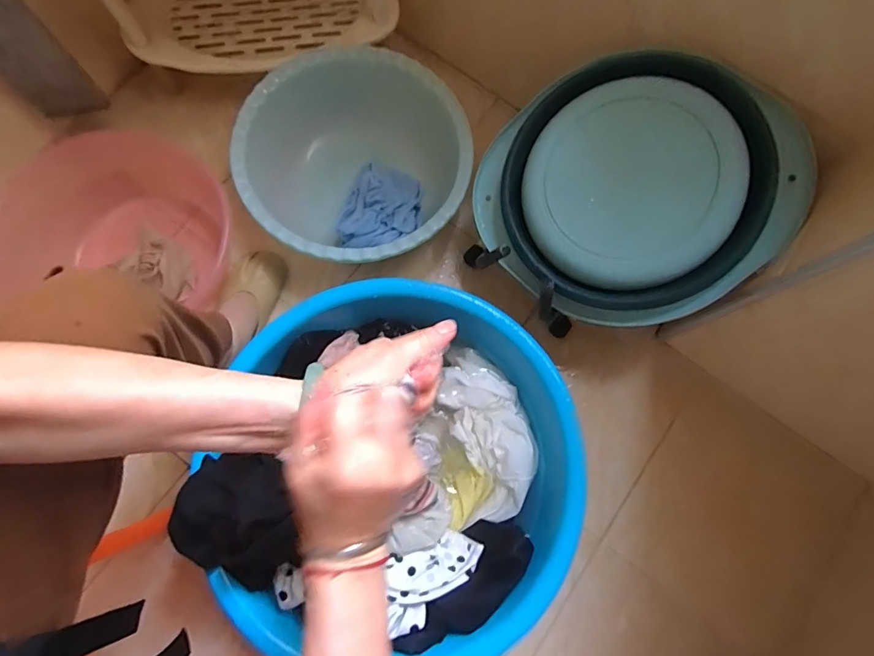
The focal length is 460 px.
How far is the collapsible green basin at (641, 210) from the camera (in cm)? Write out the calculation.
Edges: (472, 191), (816, 191)
True span: about 46.8 cm
Span in the image = 816 - 472 = 344 px
Distance = focal length * true span / span in the image = 460 * 46.8 / 344 = 62.6 cm
